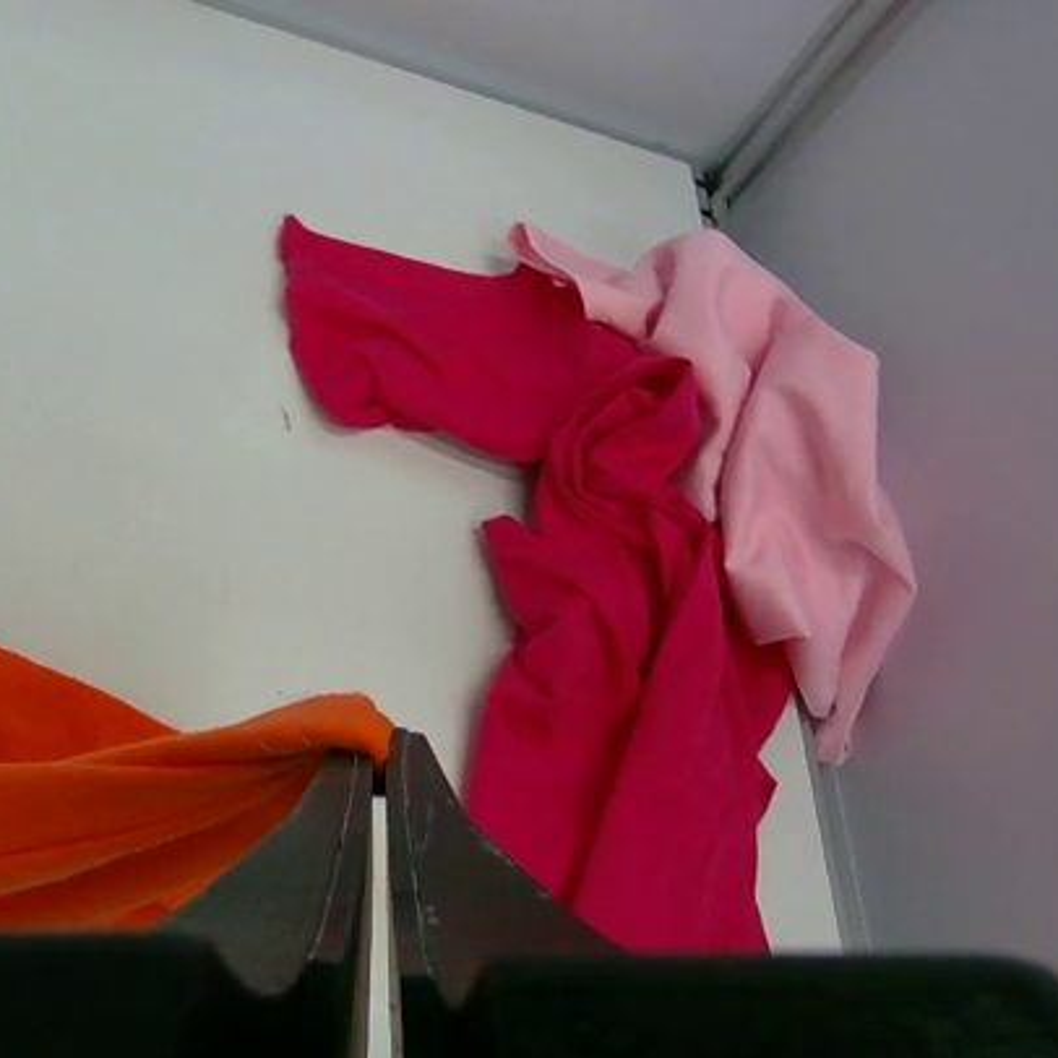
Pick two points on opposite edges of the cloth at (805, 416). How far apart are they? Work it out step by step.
Real size ~ 10.5 cm
Edges: (684, 491), (876, 374)
Apparent size = sqrt((876 - 684)**2 + (491 - 374)**2) = 225 px
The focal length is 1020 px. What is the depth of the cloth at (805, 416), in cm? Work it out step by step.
Distance = focal length * real size / apparent size = 1020 * 10.5 / 225 = 47.6 cm
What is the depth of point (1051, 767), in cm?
47.7
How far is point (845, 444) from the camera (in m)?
0.491
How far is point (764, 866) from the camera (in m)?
0.511
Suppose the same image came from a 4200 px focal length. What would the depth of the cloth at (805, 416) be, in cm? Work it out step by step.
Distance = focal length * real size / apparent size = 4200 * 10.5 / 225 = 196.0 cm
